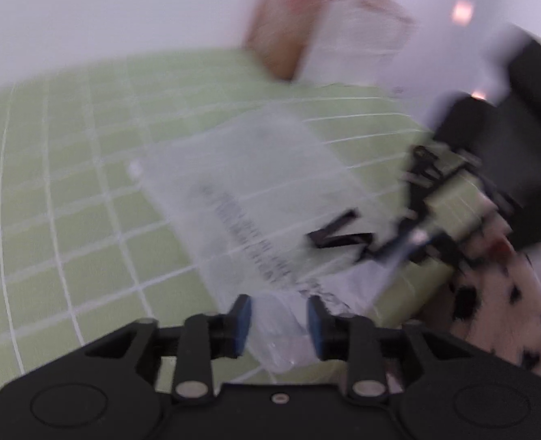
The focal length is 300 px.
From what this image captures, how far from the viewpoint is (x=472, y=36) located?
647mm

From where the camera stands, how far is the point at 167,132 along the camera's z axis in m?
0.262

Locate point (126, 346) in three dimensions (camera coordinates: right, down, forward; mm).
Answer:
(-44, 38, 79)

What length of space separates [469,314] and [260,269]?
255 millimetres

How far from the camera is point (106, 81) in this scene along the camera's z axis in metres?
0.285

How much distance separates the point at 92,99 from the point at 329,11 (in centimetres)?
28.2

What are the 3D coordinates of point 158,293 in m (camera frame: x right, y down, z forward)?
(-0.071, 0.046, 0.179)

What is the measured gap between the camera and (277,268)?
0.703 feet

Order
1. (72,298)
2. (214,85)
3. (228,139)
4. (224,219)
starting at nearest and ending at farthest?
1. (72,298)
2. (224,219)
3. (228,139)
4. (214,85)

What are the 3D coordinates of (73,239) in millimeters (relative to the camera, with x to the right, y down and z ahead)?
(-139, 13, 178)

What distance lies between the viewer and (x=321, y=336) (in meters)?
0.094

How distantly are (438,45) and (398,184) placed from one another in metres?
0.619

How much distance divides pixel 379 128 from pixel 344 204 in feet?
0.583

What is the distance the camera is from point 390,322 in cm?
22.1

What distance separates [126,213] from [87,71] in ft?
0.752

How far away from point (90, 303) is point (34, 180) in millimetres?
122

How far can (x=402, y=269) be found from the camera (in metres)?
0.248

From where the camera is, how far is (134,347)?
0.240ft

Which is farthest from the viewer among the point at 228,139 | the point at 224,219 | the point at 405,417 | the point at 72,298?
the point at 228,139

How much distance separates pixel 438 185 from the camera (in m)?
0.185

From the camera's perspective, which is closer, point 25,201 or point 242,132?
point 25,201

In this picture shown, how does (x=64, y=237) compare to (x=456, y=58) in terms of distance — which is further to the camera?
(x=456, y=58)

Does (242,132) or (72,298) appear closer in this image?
(72,298)
